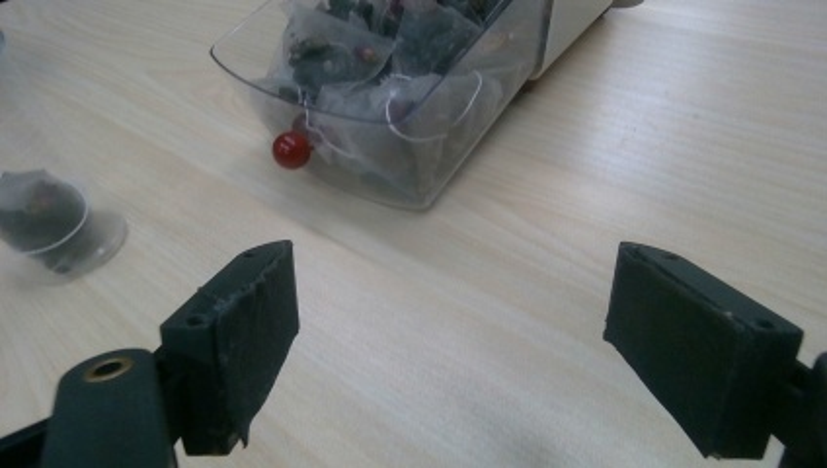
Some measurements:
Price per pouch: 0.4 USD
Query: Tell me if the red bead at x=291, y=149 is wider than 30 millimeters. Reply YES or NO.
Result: NO
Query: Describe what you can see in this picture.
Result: A clear plastic container filled with translucent tea-bag-like pouches sits on a light wood-grain surface, with a small red ball hanging at its side. A small clear cup holding a similar dark-filled pouch is at the left. Two dark gripper fingers reach in from the bottom corners, with nothing between them.
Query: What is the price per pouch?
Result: 0.4 USD
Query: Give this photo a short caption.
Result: An open gripper over a pale wooden table with a clear container of small pouches.
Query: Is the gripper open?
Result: Yes, its two fingers are spread apart.
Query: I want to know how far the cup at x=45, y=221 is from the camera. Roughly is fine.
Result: 183 millimeters
